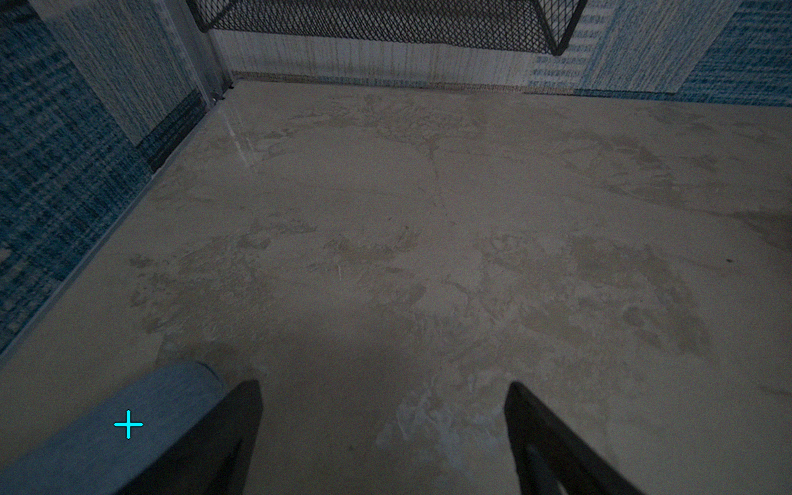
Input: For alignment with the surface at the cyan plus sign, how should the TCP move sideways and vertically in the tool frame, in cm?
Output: left 10.5 cm; down 3.0 cm
